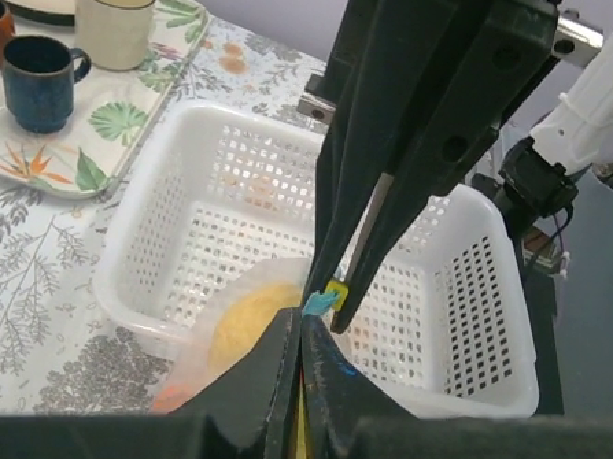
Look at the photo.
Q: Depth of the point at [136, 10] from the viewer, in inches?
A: 24.1 inches
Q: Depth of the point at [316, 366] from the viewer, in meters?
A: 0.098 meters
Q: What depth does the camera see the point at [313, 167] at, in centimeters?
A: 55.8 centimeters
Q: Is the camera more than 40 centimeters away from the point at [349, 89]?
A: no
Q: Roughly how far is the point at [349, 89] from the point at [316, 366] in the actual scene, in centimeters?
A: 12.8 centimeters
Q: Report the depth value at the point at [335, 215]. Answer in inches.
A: 7.5 inches
